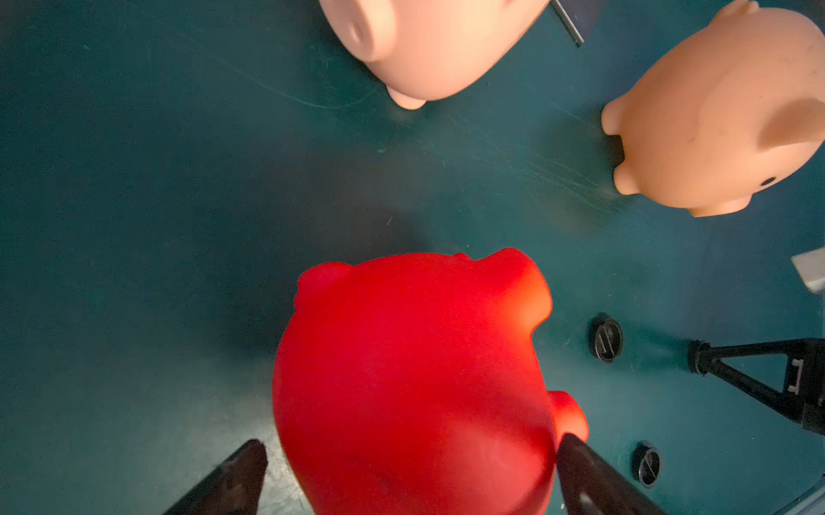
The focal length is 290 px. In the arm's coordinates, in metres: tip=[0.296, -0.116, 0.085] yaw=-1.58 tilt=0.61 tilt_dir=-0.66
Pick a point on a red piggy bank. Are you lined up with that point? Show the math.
Red piggy bank: pixel (422, 422)
Spot straight below the gripper: (408, 429)
Error right in the picture ≈ -0.004 m
Error up in the picture ≈ 0.011 m
Picture right, in the arm's axes = (cos(yaw), sin(yaw)) = (cos(-1.58), sin(-1.58)) = (-0.009, -1.000)
Picture up, in the arm's axes = (-sin(yaw), cos(yaw)) = (1.000, -0.009)
Move = error right × picture right + error up × picture up = -0.004 × (-0.009, -1.000) + 0.011 × (1.000, -0.009) = (0.011, 0.004) m
Target = tip + move = (0.296, -0.116) + (0.011, 0.004) = (0.307, -0.112) m
Distance to move = √(0.011² + 0.004²) = 0.012 m
Lined up (within 0.02 m)? 0.012 < 0.02, so yes
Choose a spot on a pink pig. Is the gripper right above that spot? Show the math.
Pink pig: pixel (717, 122)
Spot straight below the gripper: (408, 429)
Error right in the picture ≈ 0.203 m
Error up in the picture ≈ 0.131 m
Picture right, in the arm's axes = (cos(yaw), sin(yaw)) = (cos(-1.58), sin(-1.58)) = (-0.009, -1.000)
Picture up, in the arm's axes = (-sin(yaw), cos(yaw)) = (1.000, -0.009)
Move = error right × picture right + error up × picture up = 0.203 × (-0.009, -1.000) + 0.131 × (1.000, -0.009) = (0.129, -0.204) m
Target = tip + move = (0.296, -0.116) + (0.129, -0.204) = (0.425, -0.320) m
Distance to move = √(0.129² + (-0.204)²) = 0.241 m
Lined up (within 0.02 m)? 0.241 ≥ 0.02, so no
